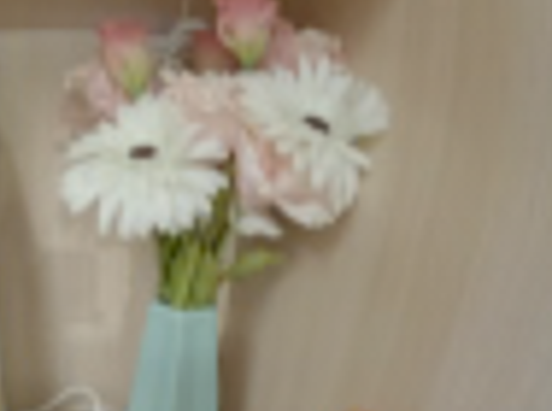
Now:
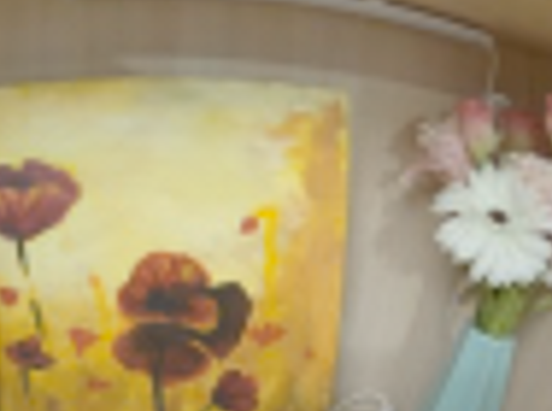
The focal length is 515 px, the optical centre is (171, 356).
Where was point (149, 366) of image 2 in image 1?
out of view
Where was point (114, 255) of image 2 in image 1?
out of view
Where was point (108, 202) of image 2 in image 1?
out of view
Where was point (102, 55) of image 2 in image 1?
out of view
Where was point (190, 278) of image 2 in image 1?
out of view
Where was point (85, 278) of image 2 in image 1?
out of view
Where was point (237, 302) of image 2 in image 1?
out of view
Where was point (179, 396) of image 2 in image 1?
out of view
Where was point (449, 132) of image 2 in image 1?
[94, 67]
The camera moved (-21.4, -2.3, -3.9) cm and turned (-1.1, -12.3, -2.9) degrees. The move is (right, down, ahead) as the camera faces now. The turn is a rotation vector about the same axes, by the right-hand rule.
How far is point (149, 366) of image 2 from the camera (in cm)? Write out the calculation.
Match in image 1: out of view, so can't triangulate
Depth by eye: about 47.9 cm
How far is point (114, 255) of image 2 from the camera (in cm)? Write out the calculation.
Match in image 1: out of view, so can't triangulate
Depth by eye: about 44.5 cm
